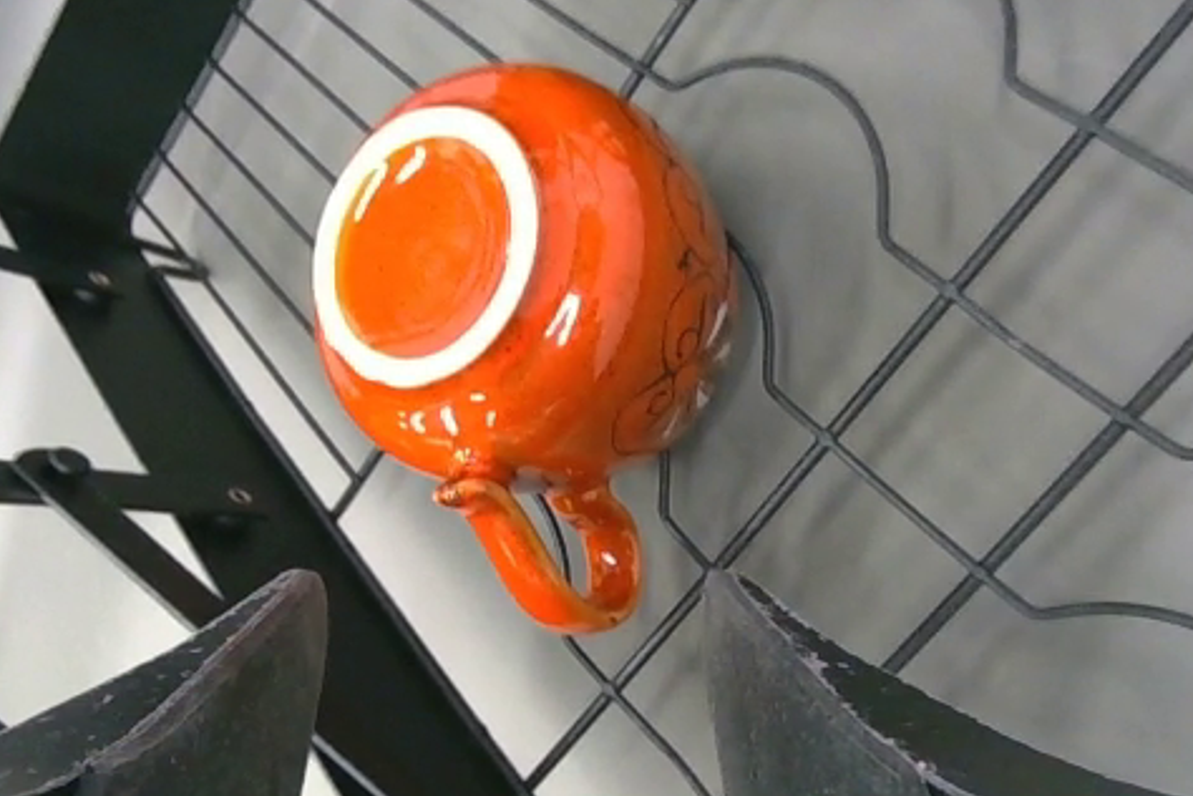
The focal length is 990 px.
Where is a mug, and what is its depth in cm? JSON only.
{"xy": [527, 280], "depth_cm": 16.2}
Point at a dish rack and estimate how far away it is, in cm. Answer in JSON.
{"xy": [1002, 112], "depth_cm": 19.7}
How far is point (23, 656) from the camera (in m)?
0.39
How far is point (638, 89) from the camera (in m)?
0.24
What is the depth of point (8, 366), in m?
0.42
